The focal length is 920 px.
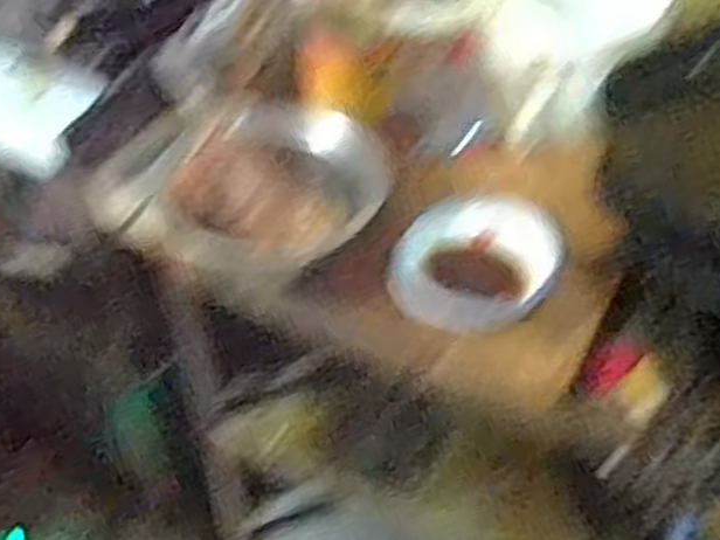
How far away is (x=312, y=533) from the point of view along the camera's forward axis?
5.241 ft

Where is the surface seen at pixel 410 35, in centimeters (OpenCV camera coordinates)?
(5.9, -27.5, 108.0)

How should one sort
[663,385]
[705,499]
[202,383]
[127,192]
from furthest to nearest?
[202,383] → [127,192] → [663,385] → [705,499]

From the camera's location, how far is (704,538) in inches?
31.02

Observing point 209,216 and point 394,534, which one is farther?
point 394,534

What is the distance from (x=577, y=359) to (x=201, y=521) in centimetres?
86.0

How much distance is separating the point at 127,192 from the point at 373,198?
11.29 inches

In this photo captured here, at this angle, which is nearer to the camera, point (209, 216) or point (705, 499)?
point (705, 499)

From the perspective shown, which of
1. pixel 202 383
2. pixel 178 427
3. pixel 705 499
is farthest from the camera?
pixel 178 427

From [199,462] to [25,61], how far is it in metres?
0.688

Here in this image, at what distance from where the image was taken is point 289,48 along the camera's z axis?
107.1 centimetres

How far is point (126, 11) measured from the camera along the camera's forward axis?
1.158 meters

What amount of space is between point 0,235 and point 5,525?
599mm

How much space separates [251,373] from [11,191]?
417mm

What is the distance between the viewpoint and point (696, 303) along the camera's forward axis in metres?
0.925

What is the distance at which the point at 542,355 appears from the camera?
96.0 cm

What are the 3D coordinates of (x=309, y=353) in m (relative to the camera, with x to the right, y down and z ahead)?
(-0.069, 0.114, 1.248)

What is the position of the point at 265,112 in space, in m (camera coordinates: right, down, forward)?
(-0.111, -0.186, 1.079)

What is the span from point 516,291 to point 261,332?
368 millimetres

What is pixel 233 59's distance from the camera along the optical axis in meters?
1.070

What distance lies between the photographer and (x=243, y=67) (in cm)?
107.4

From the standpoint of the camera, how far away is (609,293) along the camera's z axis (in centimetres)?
95.7

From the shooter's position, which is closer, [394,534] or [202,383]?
[202,383]
